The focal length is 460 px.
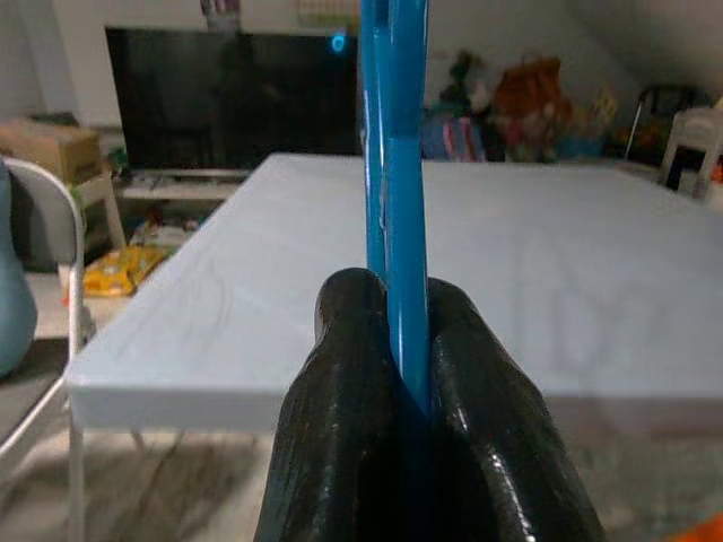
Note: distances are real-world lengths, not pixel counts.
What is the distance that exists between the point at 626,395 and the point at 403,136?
0.302m

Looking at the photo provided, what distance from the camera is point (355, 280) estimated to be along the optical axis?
87 mm

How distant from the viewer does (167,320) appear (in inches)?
14.32

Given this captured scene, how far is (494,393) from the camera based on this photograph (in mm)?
61

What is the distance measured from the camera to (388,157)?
80 millimetres

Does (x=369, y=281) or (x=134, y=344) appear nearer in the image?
(x=369, y=281)

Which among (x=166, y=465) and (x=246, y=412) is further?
(x=166, y=465)

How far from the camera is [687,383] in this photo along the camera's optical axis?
1.050 feet

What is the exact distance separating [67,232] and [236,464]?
65.3 cm

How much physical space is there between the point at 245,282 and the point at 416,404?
0.379 metres

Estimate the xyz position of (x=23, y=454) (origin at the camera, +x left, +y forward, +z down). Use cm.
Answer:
(50.4, 67.3, 26.9)

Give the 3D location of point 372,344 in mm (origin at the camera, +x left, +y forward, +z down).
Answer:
(-1, 69, 11)

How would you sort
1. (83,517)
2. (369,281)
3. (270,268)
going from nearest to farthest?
(369,281) < (270,268) < (83,517)

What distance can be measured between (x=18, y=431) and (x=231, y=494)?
49.4 cm

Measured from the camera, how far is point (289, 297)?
0.404m

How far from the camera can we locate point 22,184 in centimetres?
81.8

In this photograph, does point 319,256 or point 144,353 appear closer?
point 144,353

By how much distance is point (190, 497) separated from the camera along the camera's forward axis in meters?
1.023

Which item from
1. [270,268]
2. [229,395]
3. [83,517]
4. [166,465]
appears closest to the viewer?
[229,395]

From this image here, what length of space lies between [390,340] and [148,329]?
1.081 feet

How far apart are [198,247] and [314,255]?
0.130 m

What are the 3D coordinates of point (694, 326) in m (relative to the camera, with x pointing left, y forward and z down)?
(-0.278, 0.385, 0.046)

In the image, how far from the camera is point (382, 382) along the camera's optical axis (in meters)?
0.063
